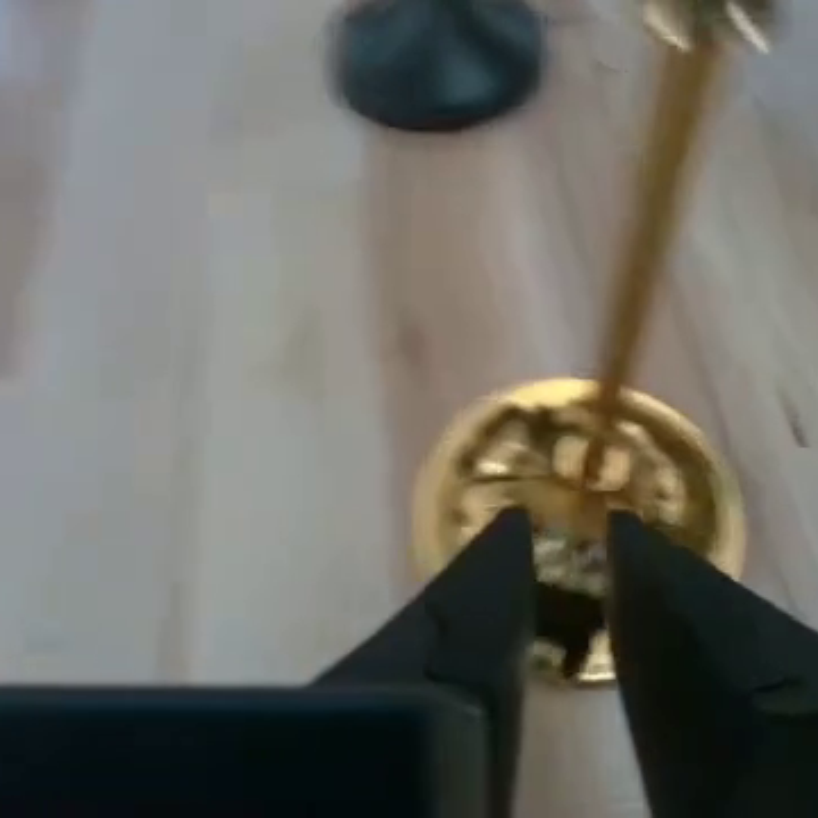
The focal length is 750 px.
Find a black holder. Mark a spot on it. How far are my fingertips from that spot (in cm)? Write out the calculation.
Where the fingertips would meet: pixel (574, 539), depth ≈ 10.9 cm
Black holder: pixel (439, 57), depth ≈ 21.4 cm
Ahead = object depth − fingertip depth = 21.4 − 10.9 = 10.5 cm
Right of the fingertips ≈ -2.9 cm
Down from the fingertips ≈ -12.1 cm
Total distance = √(ahead² + right² + down²) = √(10.5² + (-2.9)² + (-12.1)²) = 16.3 cm
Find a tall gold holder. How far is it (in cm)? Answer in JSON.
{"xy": [566, 446], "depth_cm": 16.0}
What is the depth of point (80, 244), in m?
0.198
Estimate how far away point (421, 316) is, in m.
0.185
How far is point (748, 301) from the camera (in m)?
0.187
